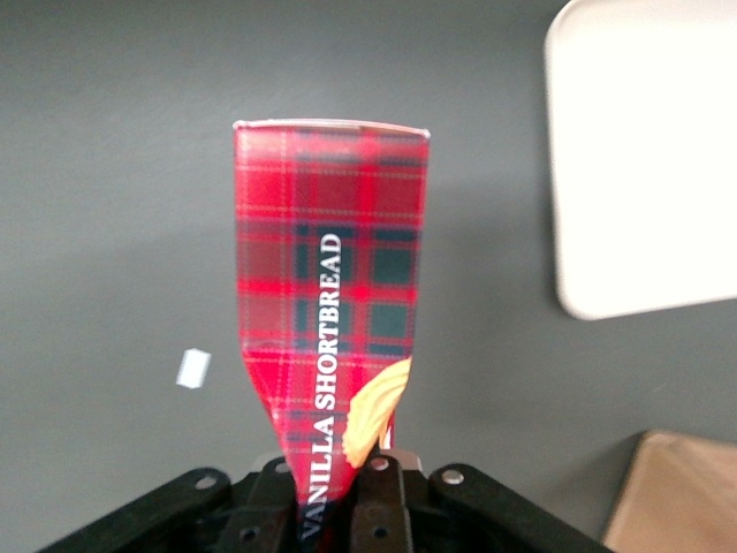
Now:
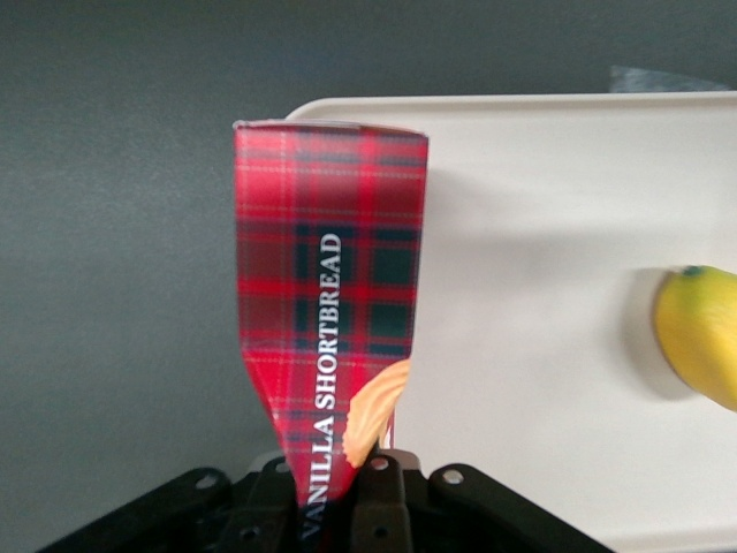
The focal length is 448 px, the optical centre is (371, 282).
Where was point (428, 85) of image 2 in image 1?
out of view
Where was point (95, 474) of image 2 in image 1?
[428, 263]
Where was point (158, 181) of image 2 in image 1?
[468, 65]
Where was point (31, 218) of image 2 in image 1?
[394, 98]
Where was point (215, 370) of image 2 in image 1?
[502, 188]
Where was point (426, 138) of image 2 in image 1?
moved
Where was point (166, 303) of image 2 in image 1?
[473, 146]
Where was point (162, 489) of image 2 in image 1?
on the gripper
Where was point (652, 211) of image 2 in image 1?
out of view
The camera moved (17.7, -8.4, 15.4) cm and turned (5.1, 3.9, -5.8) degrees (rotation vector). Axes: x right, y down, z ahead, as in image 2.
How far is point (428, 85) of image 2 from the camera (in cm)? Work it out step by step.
Match in image 1: out of view, so can't triangulate
Depth by eye ≈ 22.8 cm
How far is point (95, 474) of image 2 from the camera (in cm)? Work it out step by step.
Match in image 1: (428, 263)
Lens distortion: small
Without the rotation = (428, 263) rotated by (-5.1, -3.9, 5.8) degrees = (397, 307)
Disparity in x = 397 − 95 = 302 px
Pixels from centre = 397 − 371 = 26 px
Depth = (focal length × move right − pixels from centre × move ahead) ÷ disparity = (448 × 17.7 − 26 × 15.4) ÷ 302 = (7929.6 − 400.4) ÷ 302 = 7529.2 ÷ 302 = 24.9 cm
